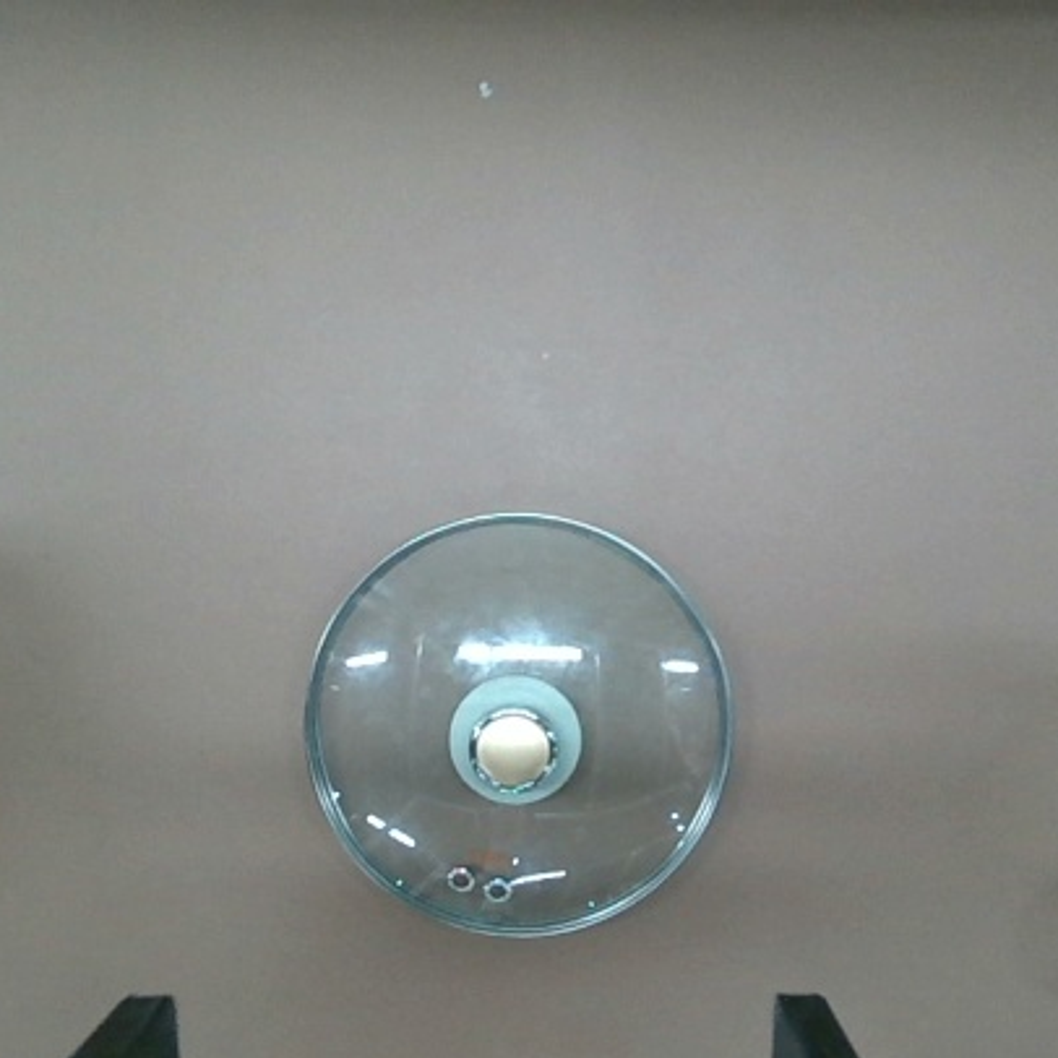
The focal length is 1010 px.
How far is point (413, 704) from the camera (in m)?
0.570
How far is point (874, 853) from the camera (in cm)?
57.5
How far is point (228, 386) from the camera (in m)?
0.552
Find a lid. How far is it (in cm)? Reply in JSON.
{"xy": [519, 697], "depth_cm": 54.6}
